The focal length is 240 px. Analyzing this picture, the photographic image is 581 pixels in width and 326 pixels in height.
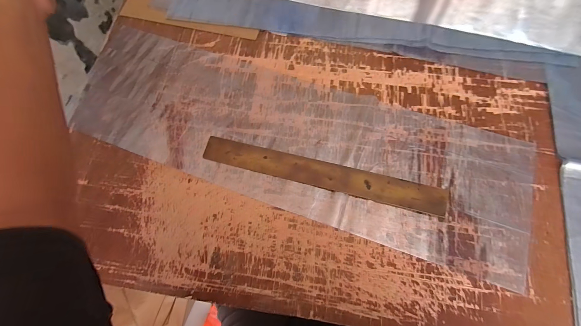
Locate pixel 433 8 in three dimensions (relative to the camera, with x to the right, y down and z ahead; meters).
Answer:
(0.209, -0.227, 0.358)

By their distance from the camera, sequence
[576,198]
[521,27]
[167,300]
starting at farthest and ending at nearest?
[167,300], [576,198], [521,27]

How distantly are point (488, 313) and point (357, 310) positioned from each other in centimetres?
20.1

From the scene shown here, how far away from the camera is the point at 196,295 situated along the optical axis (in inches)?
15.79

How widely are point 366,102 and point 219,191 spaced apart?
33.6cm

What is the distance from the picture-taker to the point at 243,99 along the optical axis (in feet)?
1.669

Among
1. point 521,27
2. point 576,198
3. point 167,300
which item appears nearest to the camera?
point 521,27

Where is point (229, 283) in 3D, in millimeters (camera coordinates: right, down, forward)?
(-103, 201, 408)

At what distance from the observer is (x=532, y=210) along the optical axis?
0.416 m

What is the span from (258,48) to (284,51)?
0.199 feet

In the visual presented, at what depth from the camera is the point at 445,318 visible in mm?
378

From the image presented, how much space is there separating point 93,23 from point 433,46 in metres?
1.144

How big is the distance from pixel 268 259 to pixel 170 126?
1.066ft

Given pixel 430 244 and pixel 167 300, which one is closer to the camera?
pixel 430 244

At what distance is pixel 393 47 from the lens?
52.6 cm

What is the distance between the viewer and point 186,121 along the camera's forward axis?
497 mm

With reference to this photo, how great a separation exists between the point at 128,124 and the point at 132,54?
0.182 metres

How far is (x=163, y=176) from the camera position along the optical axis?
0.467 m

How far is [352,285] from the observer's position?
397 mm

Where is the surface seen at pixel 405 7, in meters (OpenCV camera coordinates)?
(0.170, -0.231, 0.362)

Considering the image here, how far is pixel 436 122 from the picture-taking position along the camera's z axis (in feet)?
1.559

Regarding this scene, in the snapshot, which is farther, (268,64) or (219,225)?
(268,64)
